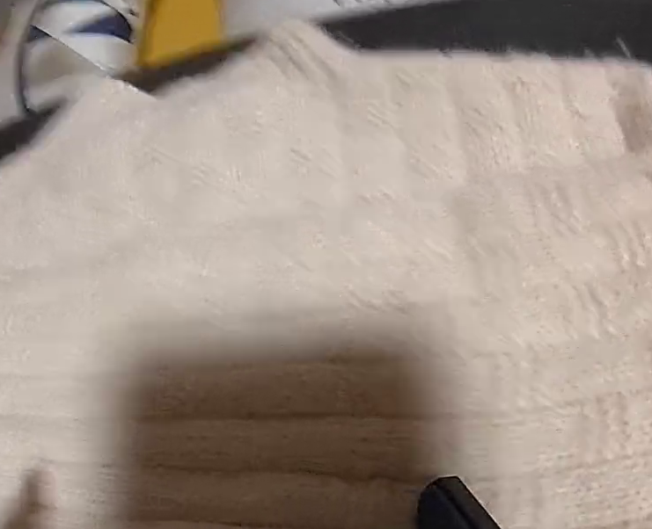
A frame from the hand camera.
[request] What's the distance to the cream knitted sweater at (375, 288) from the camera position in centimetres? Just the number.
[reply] 14.5
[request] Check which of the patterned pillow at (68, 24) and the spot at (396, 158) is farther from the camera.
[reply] patterned pillow at (68, 24)
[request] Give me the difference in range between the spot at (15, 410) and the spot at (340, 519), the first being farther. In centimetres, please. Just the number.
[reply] 2.9
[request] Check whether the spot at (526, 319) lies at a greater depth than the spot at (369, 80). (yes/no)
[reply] No
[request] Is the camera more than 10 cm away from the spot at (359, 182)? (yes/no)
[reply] Yes
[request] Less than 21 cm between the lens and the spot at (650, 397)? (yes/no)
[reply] Yes
